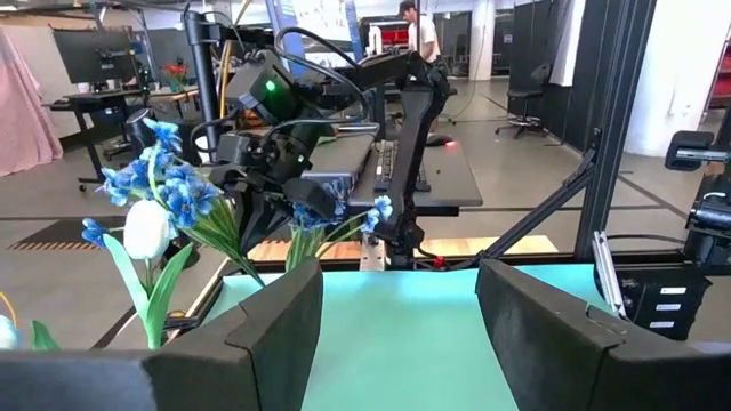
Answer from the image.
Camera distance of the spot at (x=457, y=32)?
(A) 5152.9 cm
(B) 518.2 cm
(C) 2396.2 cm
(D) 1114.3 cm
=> B
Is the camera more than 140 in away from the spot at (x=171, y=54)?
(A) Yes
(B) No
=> A
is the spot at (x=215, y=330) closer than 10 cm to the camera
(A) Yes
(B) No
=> A
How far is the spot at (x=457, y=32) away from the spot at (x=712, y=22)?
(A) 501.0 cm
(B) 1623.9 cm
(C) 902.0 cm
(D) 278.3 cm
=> D
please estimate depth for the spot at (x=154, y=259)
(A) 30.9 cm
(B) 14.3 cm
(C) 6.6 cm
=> A
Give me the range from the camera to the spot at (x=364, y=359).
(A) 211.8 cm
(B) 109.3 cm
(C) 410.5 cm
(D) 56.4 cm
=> D
